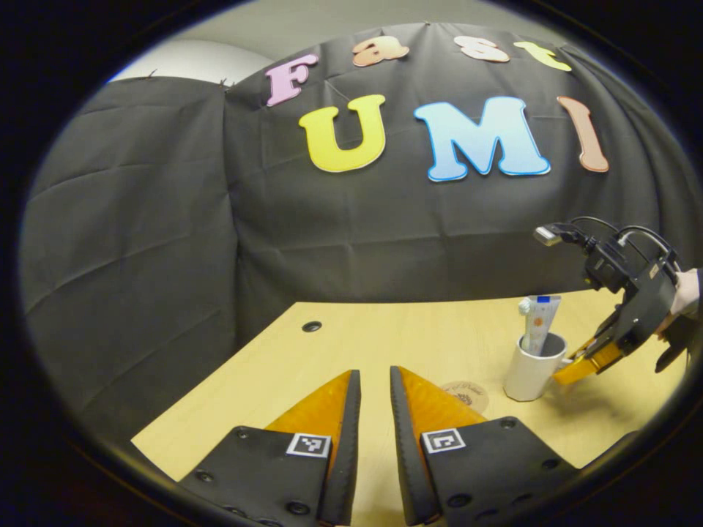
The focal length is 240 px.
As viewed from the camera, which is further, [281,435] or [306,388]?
[306,388]

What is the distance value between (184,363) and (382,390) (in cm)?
87.9

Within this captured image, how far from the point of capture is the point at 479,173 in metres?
0.583

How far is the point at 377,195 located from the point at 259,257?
581mm

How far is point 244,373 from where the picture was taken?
19.30 inches

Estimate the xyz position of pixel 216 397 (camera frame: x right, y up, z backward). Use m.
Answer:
(-0.326, -0.351, -0.395)

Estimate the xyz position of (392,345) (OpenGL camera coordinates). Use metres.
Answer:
(0.100, -0.228, -0.537)

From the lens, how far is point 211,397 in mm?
393

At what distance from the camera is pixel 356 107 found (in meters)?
0.653

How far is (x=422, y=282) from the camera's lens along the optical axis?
2.420 ft

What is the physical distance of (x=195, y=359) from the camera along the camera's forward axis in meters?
0.784

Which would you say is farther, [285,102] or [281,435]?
[285,102]

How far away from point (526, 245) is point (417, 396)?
0.704 metres

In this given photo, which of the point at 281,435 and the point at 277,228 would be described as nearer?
the point at 281,435

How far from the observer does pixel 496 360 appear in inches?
15.22

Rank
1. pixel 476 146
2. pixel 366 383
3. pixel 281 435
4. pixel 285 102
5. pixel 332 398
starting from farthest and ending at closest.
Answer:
pixel 285 102
pixel 476 146
pixel 366 383
pixel 332 398
pixel 281 435

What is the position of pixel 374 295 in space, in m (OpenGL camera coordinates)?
(0.080, -0.126, -0.807)

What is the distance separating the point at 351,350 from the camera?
54.8 centimetres

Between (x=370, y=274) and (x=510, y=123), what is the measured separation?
30.09 inches

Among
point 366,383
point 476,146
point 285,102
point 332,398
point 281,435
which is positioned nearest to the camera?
point 281,435

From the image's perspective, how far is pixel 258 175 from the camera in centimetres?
86.5

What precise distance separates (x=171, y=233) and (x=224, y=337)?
0.579 meters

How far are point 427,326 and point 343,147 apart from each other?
0.702 metres
